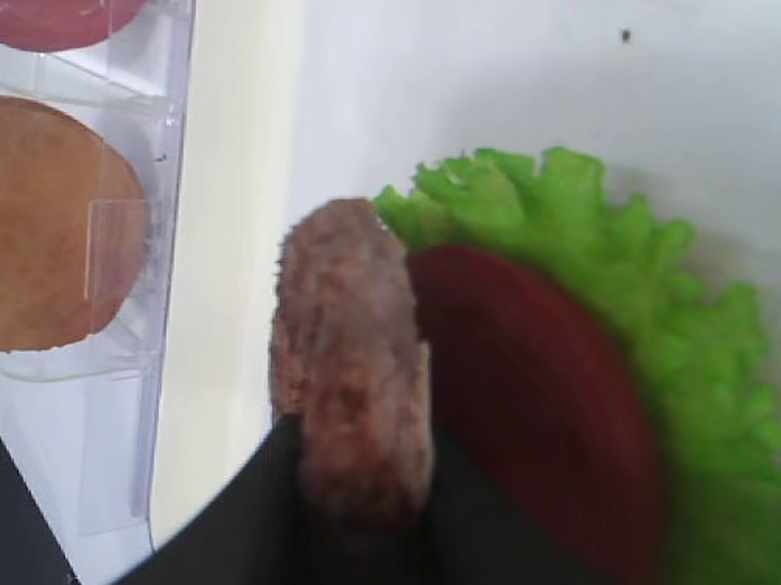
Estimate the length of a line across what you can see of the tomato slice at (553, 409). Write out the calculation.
Actual size ≈ 6.3 cm
Opposite edges: (412, 260), (665, 527)
Size in pixels = sqrt((665 - 412)^2 + (527 - 260)^2) = 368 px
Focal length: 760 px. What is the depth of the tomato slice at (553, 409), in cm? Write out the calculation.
Distance = focal length * actual size / size in pixels = 760 * 6.3 / 368 = 13.0 cm
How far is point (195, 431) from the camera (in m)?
0.252
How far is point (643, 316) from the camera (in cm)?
11.8
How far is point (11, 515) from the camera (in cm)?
57.0
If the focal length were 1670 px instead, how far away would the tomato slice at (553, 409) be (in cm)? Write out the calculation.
Distance = focal length * actual size / size in pixels = 1670 * 6.3 / 368 = 28.6 cm
